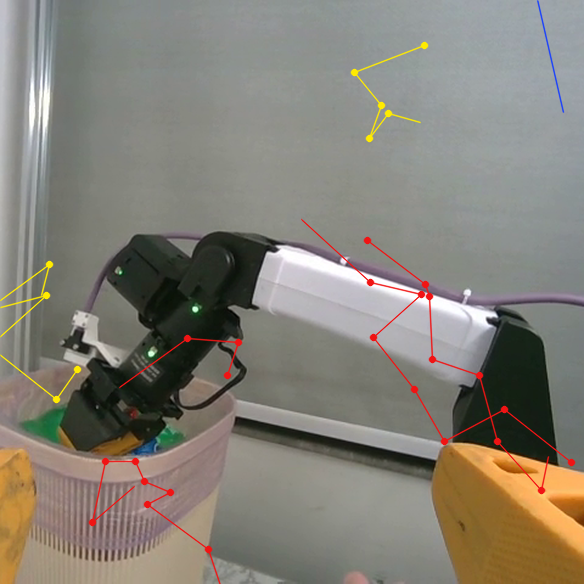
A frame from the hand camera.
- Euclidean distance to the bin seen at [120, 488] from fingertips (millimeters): 358
